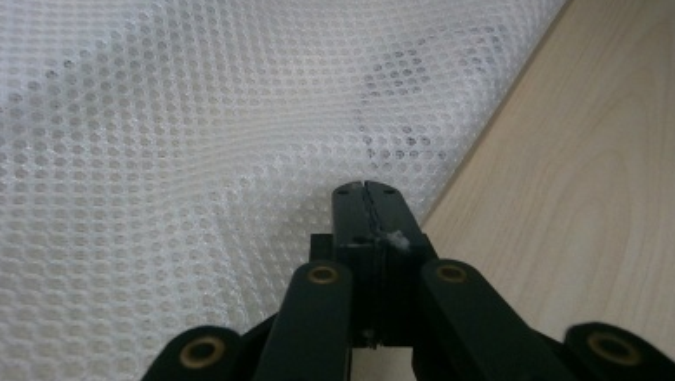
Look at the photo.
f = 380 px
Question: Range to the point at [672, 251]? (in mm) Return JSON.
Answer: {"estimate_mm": 150}

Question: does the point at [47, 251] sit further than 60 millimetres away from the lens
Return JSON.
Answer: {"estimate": true}

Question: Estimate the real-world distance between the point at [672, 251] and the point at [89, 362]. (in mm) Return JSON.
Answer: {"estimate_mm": 209}

